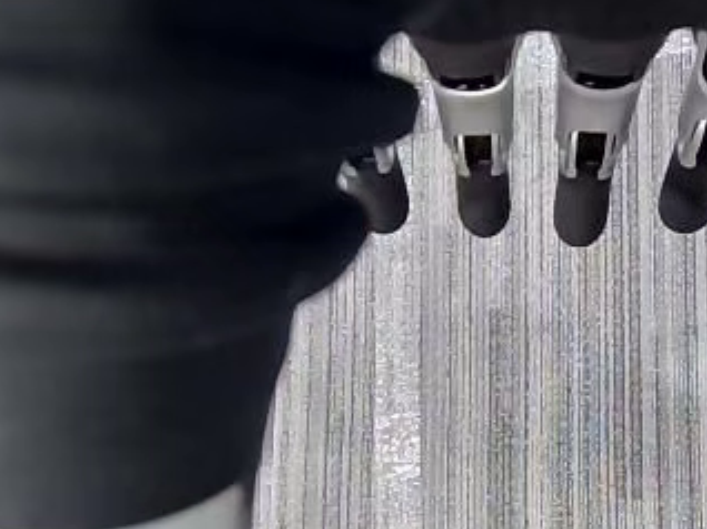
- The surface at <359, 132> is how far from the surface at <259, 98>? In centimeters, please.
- 1.0 centimeters
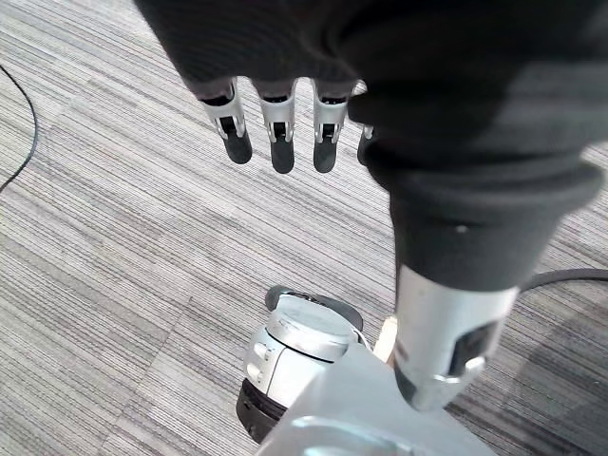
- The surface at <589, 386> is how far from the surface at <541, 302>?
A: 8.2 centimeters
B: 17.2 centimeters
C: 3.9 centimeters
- B
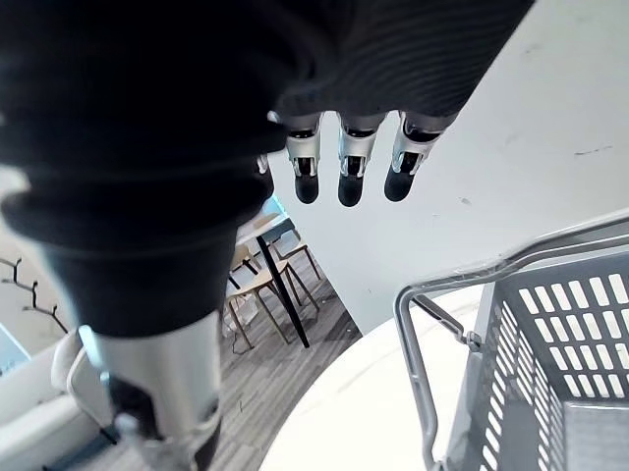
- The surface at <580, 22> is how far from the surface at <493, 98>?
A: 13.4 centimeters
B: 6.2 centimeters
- A
